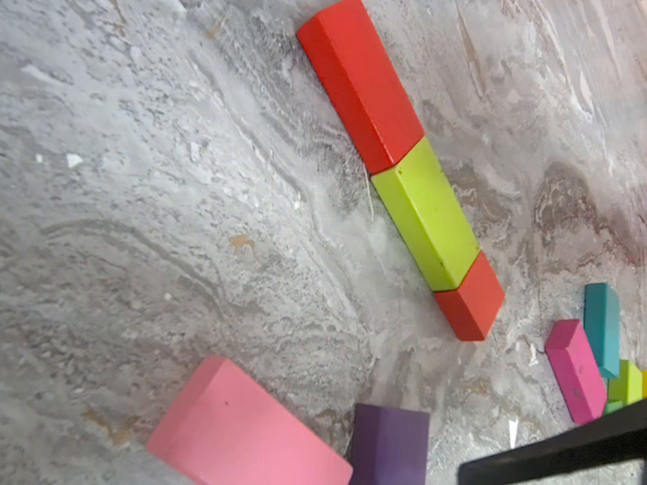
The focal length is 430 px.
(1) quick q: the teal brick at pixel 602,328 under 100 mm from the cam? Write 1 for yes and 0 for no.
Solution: 0
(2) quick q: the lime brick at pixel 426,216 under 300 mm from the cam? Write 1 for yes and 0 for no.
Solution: 1
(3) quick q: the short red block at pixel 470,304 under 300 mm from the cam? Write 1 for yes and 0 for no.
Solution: 1
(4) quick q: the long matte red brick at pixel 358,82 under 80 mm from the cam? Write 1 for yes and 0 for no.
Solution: 0
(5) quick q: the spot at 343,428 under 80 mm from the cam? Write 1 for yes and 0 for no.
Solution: 0
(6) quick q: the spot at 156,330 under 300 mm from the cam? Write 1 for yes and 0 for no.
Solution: 1
